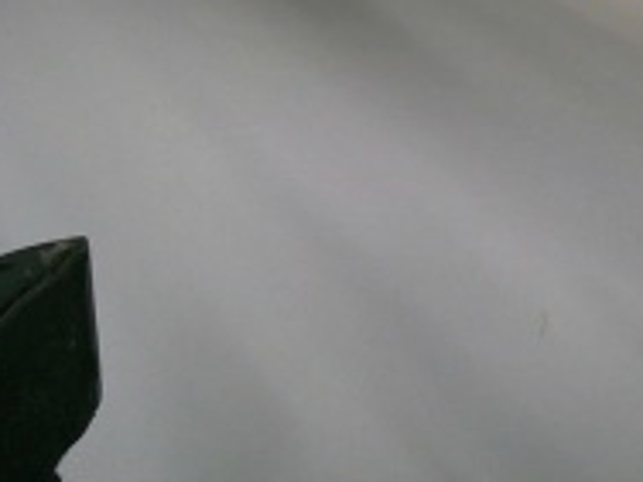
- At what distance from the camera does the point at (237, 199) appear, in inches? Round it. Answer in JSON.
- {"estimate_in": 8}
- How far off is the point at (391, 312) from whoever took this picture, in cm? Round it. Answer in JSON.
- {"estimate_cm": 17}
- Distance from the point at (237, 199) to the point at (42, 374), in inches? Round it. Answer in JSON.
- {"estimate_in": 5}
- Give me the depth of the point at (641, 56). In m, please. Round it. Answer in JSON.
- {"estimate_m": 0.23}
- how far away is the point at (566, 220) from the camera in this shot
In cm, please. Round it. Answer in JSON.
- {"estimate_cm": 19}
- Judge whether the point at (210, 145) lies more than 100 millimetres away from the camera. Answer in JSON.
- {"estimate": true}
